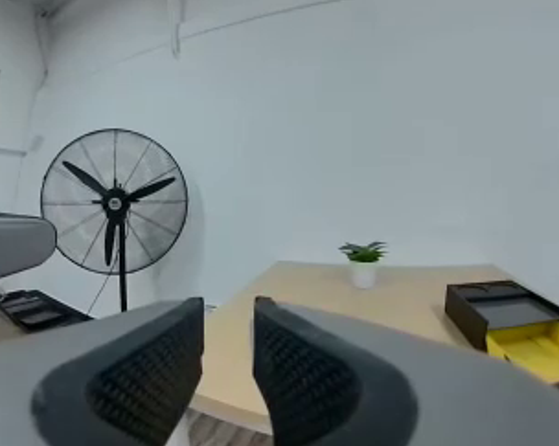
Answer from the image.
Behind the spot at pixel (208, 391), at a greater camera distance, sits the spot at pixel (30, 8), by 1030 mm.
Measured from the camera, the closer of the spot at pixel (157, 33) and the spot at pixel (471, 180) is the spot at pixel (471, 180).
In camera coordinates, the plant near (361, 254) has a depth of 998 mm.
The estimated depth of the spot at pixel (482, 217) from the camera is 1147 mm.
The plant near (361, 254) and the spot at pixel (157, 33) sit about 1828 mm from each other.
